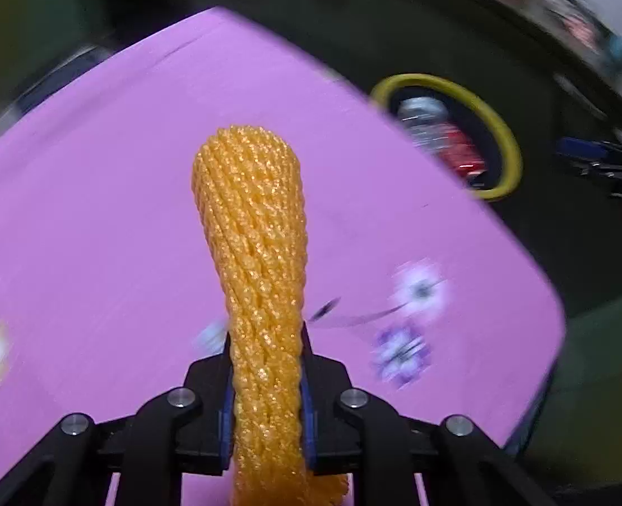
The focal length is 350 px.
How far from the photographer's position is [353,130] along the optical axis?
0.334 metres

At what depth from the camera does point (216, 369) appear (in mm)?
85

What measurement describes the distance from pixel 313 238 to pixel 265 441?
0.700 feet

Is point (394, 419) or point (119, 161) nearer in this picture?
point (394, 419)

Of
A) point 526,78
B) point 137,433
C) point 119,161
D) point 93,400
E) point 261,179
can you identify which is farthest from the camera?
point 526,78

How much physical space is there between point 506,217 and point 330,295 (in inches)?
34.70

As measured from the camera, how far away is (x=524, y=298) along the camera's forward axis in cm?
29.0

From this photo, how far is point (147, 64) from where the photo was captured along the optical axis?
12.64 inches

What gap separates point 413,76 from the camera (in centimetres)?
47.1

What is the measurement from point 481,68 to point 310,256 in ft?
2.193

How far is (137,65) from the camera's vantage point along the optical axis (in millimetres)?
317

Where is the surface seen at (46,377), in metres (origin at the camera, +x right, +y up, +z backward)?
(-0.201, -0.099, -0.196)

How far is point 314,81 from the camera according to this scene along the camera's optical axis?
0.356m

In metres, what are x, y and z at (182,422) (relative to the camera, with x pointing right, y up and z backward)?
(-0.028, -0.039, -0.067)

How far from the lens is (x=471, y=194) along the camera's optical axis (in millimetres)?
327

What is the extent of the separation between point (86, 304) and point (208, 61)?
29.2cm

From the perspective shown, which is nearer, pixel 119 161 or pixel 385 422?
pixel 385 422
